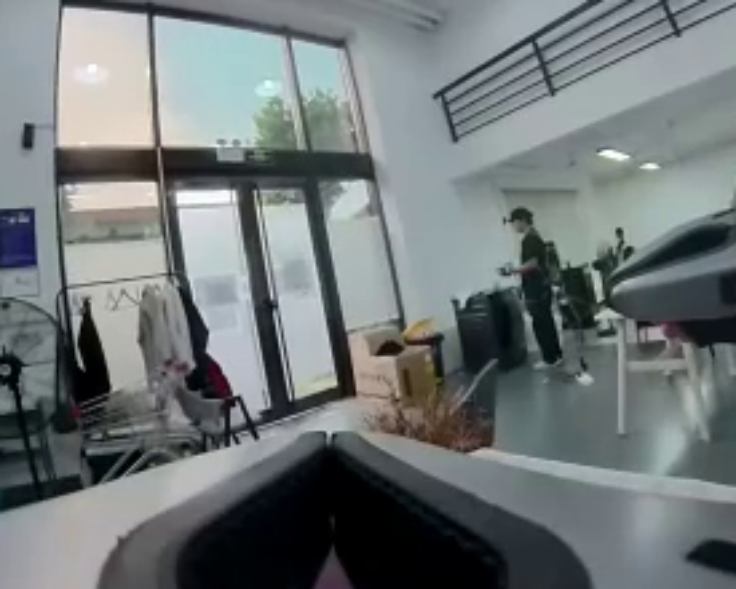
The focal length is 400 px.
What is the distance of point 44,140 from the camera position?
2478 millimetres

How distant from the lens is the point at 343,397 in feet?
14.369

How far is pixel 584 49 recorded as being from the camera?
388.6 cm

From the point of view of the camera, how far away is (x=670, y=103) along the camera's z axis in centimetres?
353.8

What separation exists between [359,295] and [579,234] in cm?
340.6

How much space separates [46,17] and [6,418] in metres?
3.410

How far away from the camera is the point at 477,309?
4.553m

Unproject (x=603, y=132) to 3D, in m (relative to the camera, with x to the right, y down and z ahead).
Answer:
(2.886, -1.868, 4.318)

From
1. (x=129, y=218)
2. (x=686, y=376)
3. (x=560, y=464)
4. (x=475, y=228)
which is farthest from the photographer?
(x=475, y=228)

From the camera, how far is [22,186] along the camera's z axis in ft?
7.765

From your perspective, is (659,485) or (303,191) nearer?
(659,485)

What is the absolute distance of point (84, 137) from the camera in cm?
286.7

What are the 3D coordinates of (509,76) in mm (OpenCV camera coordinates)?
(1902, -2776, 4676)

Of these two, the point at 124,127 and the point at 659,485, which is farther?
the point at 124,127

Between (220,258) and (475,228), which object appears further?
(475,228)

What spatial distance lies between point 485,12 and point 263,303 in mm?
4851

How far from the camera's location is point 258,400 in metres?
3.800

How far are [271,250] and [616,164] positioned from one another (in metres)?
4.874

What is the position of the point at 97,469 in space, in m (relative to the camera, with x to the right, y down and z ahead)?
(-1.845, 1.290, 2.408)

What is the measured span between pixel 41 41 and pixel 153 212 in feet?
6.254

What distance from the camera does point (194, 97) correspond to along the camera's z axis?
141.17 inches

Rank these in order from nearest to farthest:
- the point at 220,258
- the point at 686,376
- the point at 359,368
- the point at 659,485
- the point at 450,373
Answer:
the point at 659,485, the point at 686,376, the point at 220,258, the point at 359,368, the point at 450,373

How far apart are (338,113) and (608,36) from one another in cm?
337.1
